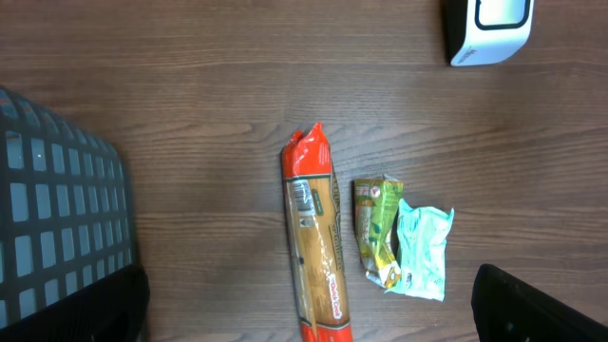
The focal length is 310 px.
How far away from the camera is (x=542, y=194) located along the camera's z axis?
0.452m

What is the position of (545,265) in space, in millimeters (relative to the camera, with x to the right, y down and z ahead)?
(348, 136, 445)

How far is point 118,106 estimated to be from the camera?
422 mm

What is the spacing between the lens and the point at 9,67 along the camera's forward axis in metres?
0.417

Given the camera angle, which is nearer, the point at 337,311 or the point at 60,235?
the point at 60,235

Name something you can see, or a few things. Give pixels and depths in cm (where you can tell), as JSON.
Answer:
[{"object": "small green packet", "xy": [377, 228], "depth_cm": 37.3}, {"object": "grey mesh basket", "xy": [57, 218]}, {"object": "teal packet", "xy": [421, 252], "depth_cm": 40.9}]

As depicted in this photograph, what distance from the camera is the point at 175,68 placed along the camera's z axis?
1.413 ft

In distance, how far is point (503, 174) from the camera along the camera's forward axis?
1.478 ft

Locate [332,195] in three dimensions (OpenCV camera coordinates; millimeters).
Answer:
(33, 29, 395)

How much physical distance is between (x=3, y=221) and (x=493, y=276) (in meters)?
0.256

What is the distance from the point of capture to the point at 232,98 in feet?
1.421

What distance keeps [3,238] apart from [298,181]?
0.259 metres

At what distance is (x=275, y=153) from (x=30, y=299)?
290 mm

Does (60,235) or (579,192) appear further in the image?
(579,192)

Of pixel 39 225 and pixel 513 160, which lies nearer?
pixel 39 225

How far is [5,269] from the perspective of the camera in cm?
18.4

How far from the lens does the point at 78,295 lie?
7.2 centimetres

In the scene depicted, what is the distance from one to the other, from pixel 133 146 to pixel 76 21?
196mm
